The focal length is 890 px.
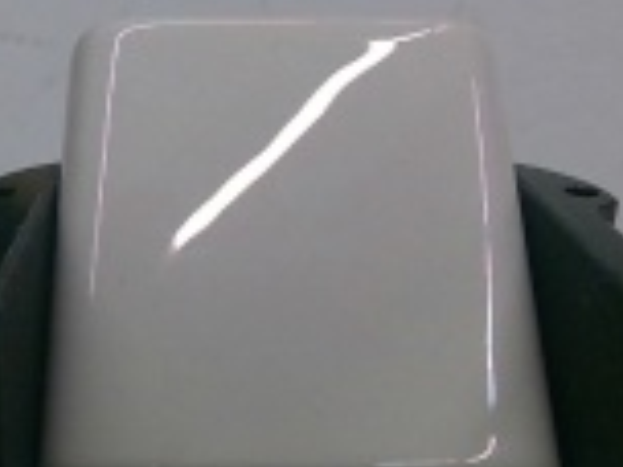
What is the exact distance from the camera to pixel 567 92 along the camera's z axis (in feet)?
0.699

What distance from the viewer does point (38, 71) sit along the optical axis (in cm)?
21.1

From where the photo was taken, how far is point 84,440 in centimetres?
8.4

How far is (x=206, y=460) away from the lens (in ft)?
0.276

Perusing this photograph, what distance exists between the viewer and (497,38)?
220 millimetres

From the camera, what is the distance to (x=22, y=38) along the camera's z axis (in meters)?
0.216

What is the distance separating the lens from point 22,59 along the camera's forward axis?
21.3 centimetres

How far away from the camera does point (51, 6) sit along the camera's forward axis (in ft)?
0.727
